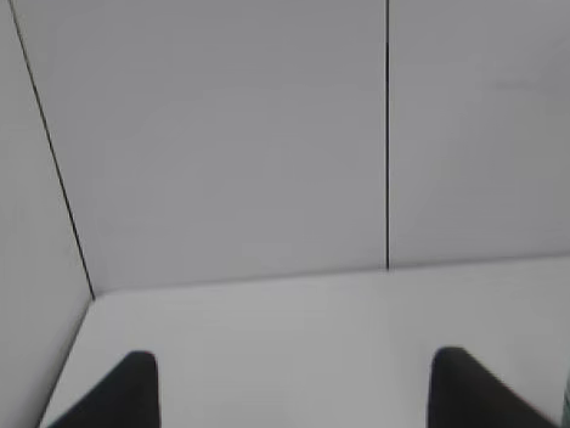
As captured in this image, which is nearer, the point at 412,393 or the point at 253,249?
the point at 412,393

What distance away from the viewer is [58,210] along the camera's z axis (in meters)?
0.731

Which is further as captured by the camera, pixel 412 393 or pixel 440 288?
pixel 440 288

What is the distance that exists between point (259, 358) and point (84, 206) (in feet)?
0.957

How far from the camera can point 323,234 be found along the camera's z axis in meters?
0.771

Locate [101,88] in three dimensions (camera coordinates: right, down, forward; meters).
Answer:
(-0.209, -0.143, 0.682)

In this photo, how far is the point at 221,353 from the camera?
2.250ft

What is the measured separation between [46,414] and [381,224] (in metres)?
0.444

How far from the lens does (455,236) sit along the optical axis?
30.63 inches

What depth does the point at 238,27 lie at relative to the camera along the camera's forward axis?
25.62 inches

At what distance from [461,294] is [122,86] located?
0.474 m

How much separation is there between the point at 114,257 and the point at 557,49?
588 mm

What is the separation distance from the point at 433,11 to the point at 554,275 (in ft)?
1.185

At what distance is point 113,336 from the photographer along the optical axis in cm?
73.0

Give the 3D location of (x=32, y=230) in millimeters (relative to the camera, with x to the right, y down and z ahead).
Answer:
(-280, 18, 664)

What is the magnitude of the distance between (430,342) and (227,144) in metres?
0.327

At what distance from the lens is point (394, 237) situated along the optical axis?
2.549 feet

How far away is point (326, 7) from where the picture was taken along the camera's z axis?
2.106 feet

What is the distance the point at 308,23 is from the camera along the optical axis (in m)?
0.649

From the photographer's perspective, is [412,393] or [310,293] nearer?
[412,393]

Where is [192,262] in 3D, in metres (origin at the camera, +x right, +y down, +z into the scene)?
(-0.122, 0.063, 0.788)
